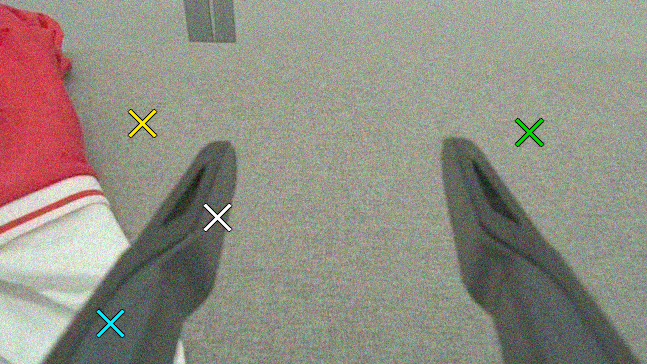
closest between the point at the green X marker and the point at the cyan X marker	point at the cyan X marker
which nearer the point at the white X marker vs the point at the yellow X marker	point at the white X marker
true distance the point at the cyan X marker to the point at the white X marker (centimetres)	2.8
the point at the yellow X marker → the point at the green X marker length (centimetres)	26.8
